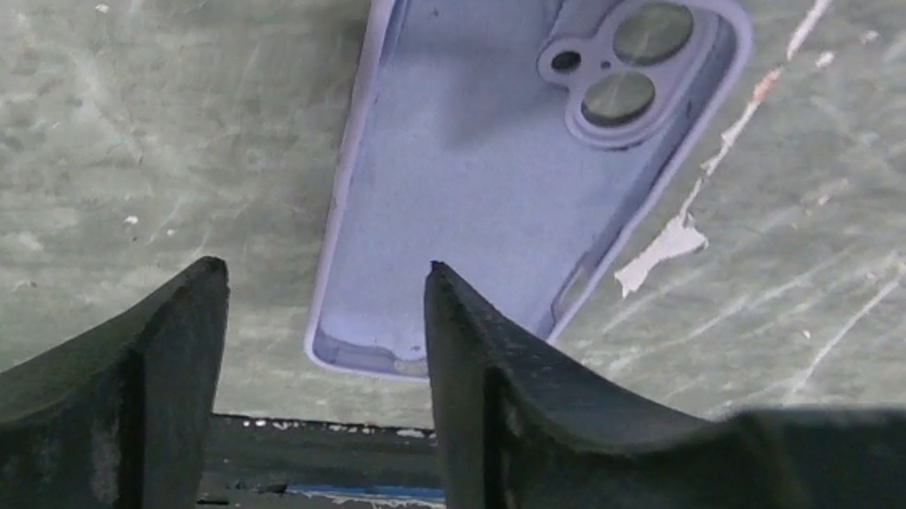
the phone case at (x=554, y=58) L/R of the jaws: right
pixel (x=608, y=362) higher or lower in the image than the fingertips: lower
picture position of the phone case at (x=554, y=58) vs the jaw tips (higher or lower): higher
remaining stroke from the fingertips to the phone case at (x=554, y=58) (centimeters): 3.7
